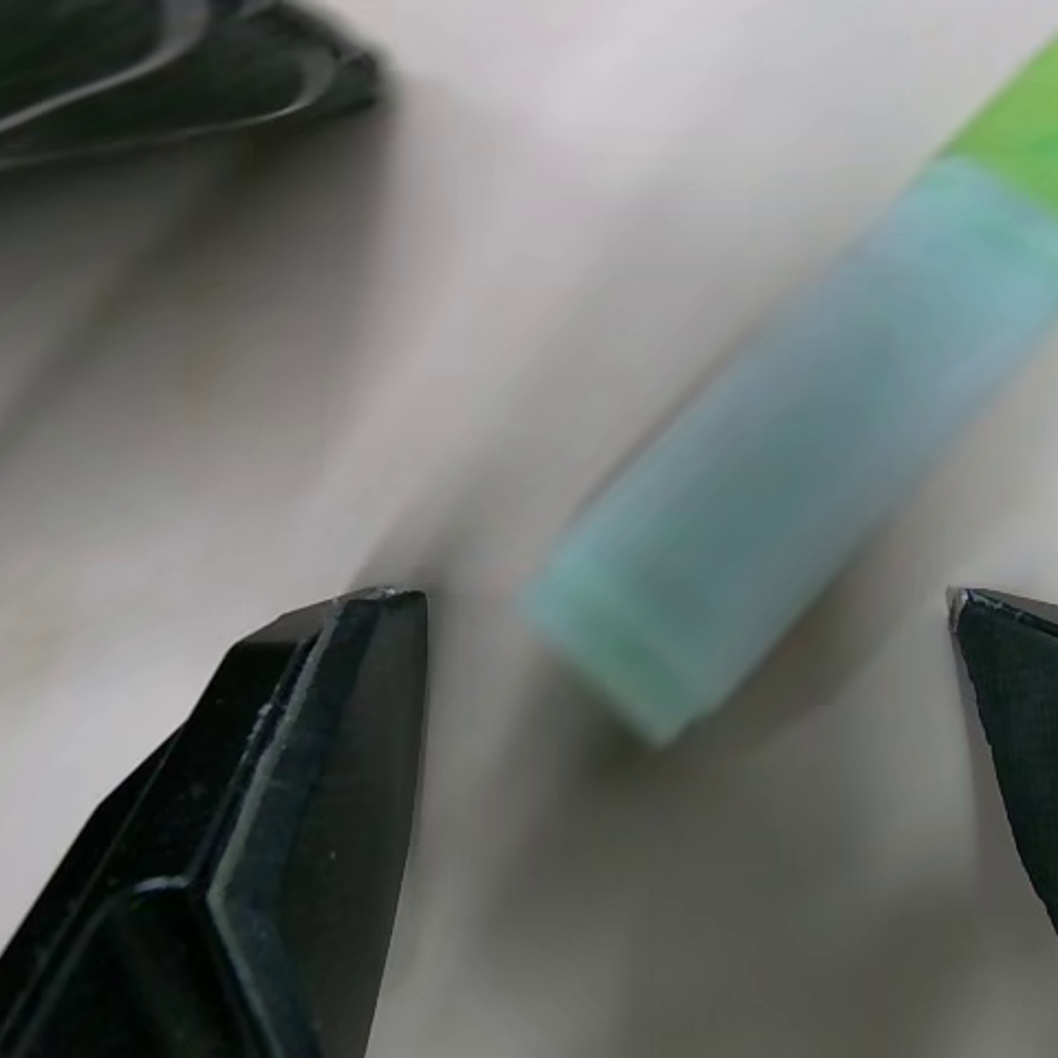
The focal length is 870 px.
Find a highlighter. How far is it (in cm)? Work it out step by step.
Position in the image: (849, 422)
Endpoints: (802, 291), (959, 430)
Size in pixels = √((959 − 802)² + (430 − 291)²) = 210 px
Physical size ≈ 2.4 cm
Distance = focal length × physical size ÷ size in pixels = 870 × 2.4 ÷ 210 = 9.9 cm
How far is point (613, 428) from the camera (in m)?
0.105
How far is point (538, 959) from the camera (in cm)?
9.0
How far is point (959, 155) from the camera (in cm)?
10.2
